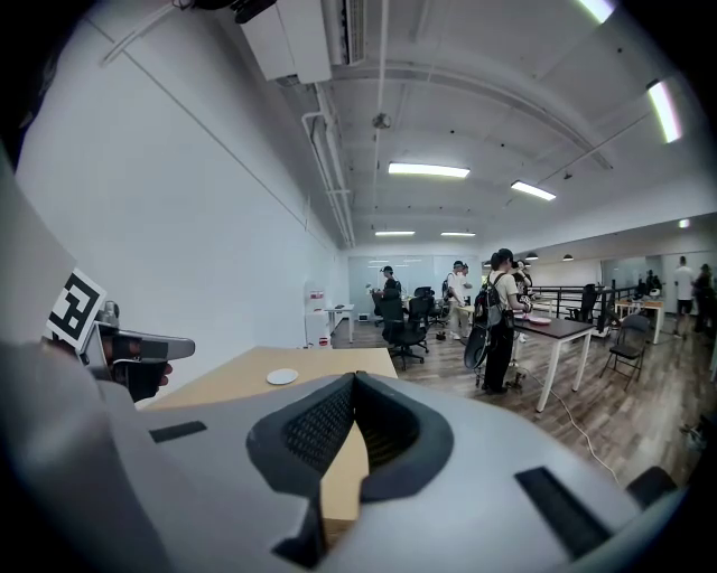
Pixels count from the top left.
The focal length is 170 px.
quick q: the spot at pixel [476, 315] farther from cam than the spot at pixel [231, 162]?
yep

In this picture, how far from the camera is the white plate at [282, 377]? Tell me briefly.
Roughly 0.72m from the viewpoint.

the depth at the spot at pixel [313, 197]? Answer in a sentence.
It's 2.60m away.

